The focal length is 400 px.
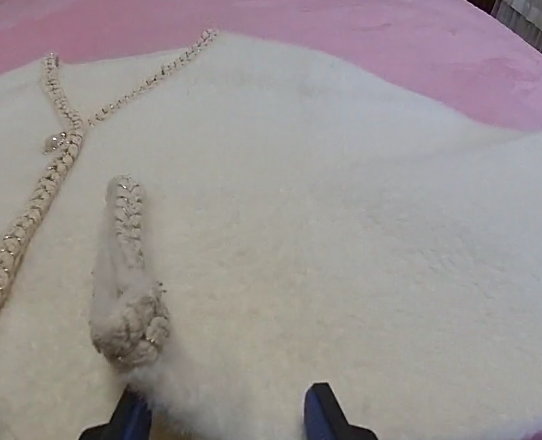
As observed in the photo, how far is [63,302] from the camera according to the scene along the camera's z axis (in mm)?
163

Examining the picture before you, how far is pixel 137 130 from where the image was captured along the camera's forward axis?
267 millimetres

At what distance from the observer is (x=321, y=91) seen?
1.035ft

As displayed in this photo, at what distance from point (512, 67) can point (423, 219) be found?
44.5 cm

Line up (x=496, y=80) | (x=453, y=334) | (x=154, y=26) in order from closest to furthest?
(x=453, y=334) → (x=496, y=80) → (x=154, y=26)

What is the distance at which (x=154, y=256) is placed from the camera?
0.184 m

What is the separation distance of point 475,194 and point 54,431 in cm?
24.1

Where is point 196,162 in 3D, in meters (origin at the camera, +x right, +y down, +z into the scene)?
(-0.045, -0.036, 0.242)

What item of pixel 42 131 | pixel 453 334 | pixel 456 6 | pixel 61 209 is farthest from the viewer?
pixel 456 6

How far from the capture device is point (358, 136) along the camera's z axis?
272 mm

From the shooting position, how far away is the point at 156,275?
0.576ft

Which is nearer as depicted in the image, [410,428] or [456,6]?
[410,428]

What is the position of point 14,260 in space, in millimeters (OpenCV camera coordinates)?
(-132, 16, 176)

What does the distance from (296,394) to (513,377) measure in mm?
88

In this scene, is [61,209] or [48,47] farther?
[48,47]

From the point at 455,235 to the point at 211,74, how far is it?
0.778 feet

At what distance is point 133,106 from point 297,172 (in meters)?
0.146

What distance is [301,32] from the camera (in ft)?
1.523

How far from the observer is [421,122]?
28.7 cm

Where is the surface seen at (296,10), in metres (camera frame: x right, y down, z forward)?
(0.046, -0.322, 0.555)

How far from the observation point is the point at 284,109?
0.294 meters

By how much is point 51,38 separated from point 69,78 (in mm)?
243
